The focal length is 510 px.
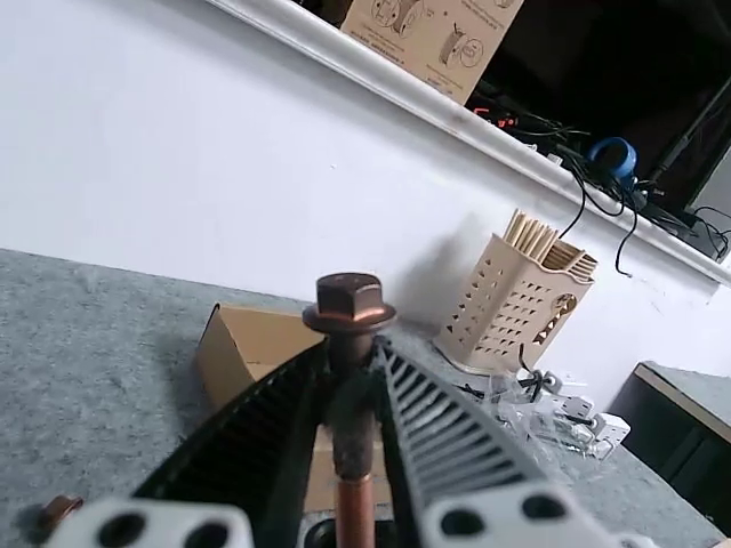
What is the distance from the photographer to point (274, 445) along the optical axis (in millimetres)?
95

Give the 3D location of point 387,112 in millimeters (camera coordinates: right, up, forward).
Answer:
(23, 164, 521)

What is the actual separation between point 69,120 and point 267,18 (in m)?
0.170

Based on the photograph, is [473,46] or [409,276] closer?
[473,46]

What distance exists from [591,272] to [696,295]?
0.569m

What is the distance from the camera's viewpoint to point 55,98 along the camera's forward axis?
1.231 ft

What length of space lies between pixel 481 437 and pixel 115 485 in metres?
0.236

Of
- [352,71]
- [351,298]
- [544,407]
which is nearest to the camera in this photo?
[351,298]

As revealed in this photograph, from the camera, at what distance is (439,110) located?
1.746 feet

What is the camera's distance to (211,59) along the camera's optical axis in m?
0.416

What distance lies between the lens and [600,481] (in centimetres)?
51.1

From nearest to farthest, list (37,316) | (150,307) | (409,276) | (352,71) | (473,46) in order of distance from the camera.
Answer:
(37,316) < (150,307) < (352,71) < (473,46) < (409,276)

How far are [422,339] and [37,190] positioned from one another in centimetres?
42.9

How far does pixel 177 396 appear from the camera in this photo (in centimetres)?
34.2

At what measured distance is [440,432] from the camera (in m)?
0.094

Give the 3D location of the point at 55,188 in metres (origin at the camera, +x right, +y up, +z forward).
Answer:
(-0.242, 0.067, 0.404)

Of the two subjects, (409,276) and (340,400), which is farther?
(409,276)

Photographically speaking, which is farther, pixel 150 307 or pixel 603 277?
pixel 603 277

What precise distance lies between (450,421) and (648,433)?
3.956 ft

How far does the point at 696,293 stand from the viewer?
1043 mm

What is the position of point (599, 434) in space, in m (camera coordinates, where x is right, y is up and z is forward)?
(0.265, -0.182, 0.588)

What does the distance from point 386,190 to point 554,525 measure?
514 millimetres

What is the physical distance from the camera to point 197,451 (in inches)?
3.66
